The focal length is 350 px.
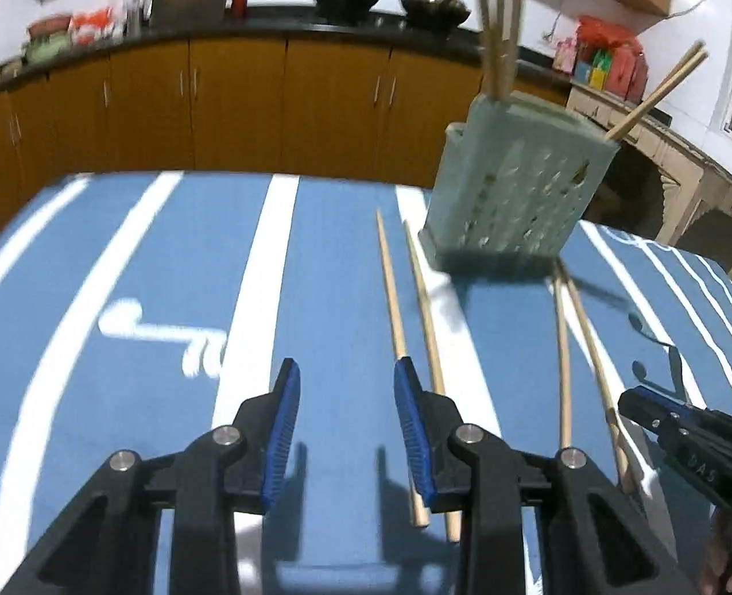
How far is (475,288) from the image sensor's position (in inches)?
11.10

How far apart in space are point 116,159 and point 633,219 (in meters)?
2.277

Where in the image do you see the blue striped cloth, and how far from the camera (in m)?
(120,367), 0.176 m

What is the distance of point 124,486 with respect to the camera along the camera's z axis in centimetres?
5.4

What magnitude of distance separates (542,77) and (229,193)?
1.446 meters

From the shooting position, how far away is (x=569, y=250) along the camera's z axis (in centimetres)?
35.8

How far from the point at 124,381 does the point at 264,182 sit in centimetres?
25.0

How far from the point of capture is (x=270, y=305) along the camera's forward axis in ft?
0.770

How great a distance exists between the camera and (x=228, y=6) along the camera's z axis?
1.233 meters

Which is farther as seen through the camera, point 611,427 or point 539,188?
point 539,188

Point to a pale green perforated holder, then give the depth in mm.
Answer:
[515,189], 236 mm

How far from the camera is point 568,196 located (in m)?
0.246

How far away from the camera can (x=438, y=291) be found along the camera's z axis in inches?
10.76

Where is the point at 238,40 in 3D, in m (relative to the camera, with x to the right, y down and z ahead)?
(-0.459, -0.943, 0.979)

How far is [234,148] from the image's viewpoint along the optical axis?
1307 mm

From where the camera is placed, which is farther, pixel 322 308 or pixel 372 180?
pixel 372 180

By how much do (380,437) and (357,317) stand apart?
0.285ft

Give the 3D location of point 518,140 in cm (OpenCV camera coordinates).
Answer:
(10.3, -10.3, 20.3)

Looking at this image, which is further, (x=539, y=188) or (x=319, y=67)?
(x=319, y=67)
